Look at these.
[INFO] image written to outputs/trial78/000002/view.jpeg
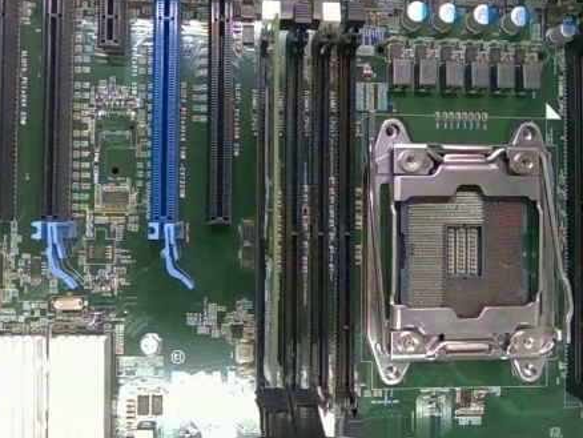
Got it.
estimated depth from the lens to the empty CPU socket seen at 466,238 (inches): 8.3
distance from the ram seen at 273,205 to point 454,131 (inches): 3.1
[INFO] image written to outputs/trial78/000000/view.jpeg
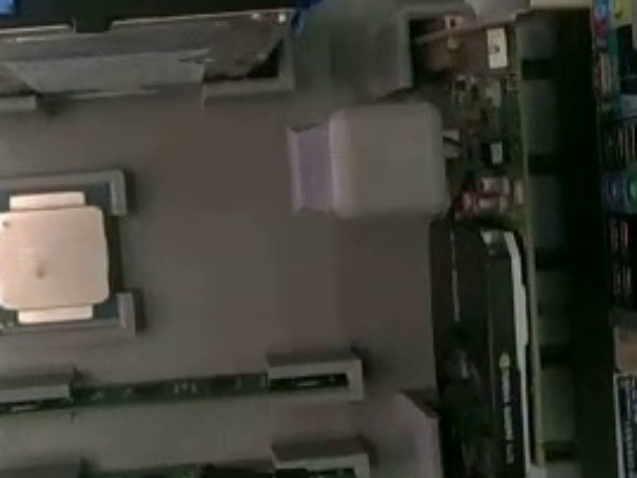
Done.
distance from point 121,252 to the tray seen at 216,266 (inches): 1.5
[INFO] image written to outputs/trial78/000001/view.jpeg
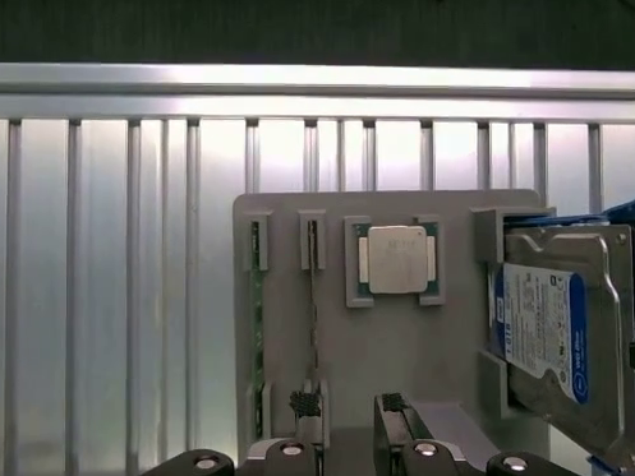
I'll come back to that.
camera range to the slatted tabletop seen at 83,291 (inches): 13.3
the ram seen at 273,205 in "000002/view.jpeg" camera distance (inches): 7.9
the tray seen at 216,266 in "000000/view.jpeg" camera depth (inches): 14.7
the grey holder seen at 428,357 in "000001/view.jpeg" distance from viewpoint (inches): 13.2
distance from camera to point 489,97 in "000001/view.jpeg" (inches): 13.7
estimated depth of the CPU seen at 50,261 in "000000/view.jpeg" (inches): 13.8
